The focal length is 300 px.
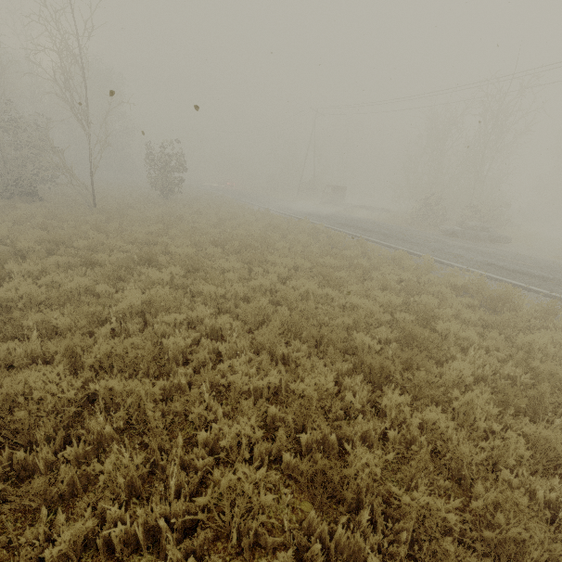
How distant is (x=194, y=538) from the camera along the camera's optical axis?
9.13 ft

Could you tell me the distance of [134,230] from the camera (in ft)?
43.9

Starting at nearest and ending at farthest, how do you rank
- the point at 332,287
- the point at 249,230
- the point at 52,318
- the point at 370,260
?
1. the point at 52,318
2. the point at 332,287
3. the point at 370,260
4. the point at 249,230

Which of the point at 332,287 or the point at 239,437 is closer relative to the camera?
the point at 239,437

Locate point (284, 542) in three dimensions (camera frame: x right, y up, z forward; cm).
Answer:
(3, -250, 282)

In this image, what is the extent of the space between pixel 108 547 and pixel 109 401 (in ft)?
5.69

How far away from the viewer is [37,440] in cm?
343

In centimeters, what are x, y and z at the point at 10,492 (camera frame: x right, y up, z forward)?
(-267, -209, 289)

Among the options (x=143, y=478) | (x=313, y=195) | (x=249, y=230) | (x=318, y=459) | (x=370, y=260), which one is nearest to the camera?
(x=318, y=459)

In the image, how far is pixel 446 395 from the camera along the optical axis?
4.80 metres

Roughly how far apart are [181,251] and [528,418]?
31.5 ft

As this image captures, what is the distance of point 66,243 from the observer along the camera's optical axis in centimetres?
1021

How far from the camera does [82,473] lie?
10.1 feet

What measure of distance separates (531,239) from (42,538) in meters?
33.0

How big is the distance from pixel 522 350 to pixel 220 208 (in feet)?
63.1

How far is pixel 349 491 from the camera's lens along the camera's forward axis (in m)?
3.07

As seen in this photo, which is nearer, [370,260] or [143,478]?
[143,478]

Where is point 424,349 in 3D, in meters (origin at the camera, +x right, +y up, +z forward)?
(2.78, -1.33, 5.81)

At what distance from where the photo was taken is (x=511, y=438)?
3.66 m

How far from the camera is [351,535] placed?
8.60ft

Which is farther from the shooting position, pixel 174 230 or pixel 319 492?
pixel 174 230
